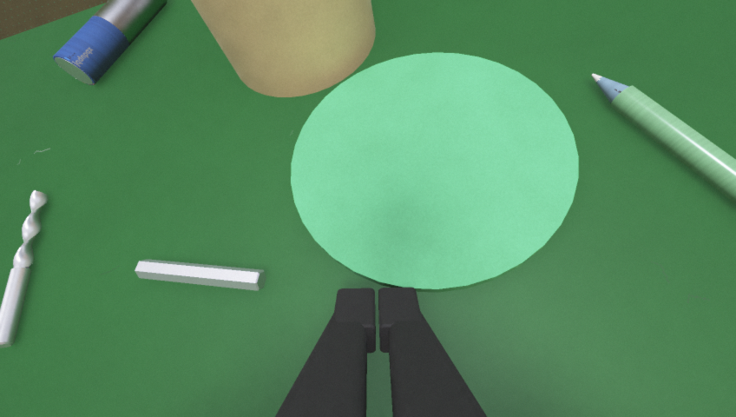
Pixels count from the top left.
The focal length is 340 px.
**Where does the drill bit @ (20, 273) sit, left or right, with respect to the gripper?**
left

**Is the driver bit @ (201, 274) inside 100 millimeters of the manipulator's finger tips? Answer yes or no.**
yes

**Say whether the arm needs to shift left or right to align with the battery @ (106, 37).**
left

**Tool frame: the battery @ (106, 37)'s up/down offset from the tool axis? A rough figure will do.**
up by 79 millimeters

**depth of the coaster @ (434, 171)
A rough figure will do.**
116 millimeters

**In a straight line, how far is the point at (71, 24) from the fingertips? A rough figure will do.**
253 millimeters

